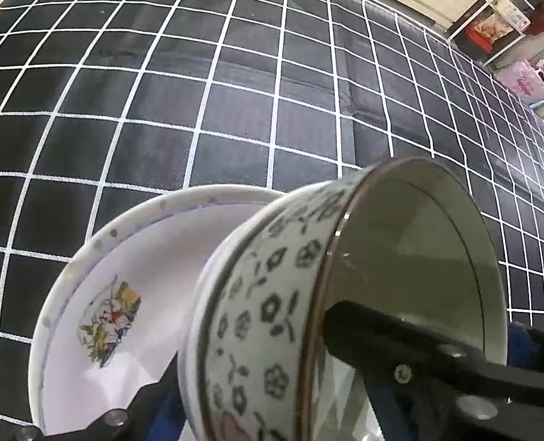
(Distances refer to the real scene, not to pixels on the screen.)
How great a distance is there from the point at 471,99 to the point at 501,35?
1.589 metres

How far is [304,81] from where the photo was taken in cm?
25.0

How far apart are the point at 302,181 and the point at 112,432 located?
180 mm

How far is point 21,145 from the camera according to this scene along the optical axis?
0.160 meters

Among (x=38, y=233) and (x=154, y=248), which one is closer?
(x=154, y=248)

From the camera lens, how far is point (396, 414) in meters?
0.070

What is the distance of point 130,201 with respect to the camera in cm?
17.3

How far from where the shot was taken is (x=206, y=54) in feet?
0.751

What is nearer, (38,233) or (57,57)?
(38,233)

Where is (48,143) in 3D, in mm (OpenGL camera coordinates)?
(-140, 54, -167)

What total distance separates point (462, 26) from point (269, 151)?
179.9 centimetres

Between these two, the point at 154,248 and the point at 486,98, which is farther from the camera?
the point at 486,98

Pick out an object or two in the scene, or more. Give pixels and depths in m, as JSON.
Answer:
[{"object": "white grid", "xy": [220, 69], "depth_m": 0.227}]

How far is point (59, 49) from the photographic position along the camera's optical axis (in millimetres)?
192

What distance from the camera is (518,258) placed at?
0.280 m

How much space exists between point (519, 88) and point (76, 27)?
2.050 m

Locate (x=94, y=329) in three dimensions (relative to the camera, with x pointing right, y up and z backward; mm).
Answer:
(-70, -40, -109)

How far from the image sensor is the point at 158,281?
0.131 metres
